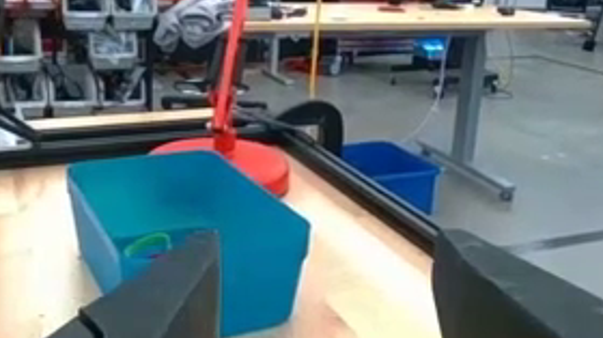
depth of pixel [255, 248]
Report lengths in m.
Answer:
0.43 m
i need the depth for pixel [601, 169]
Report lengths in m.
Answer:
3.34 m
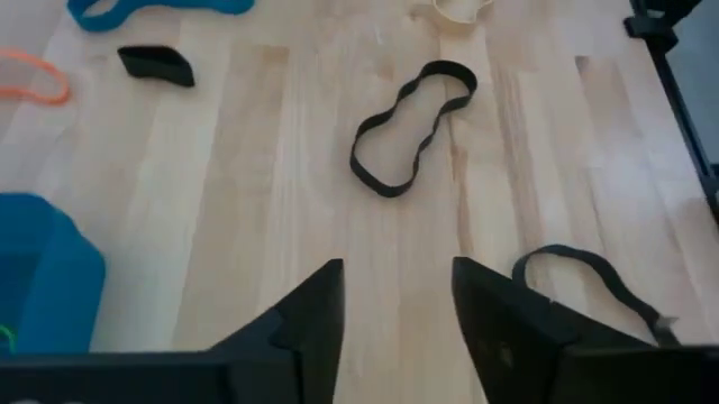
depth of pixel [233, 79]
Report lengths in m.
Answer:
0.29 m
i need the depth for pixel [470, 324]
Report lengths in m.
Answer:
0.09 m
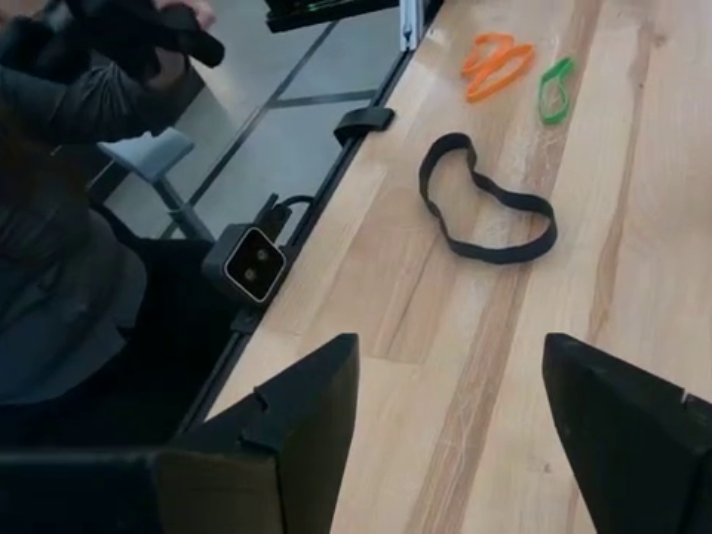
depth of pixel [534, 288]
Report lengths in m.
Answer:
0.28 m
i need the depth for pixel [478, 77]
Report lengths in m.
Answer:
0.43 m
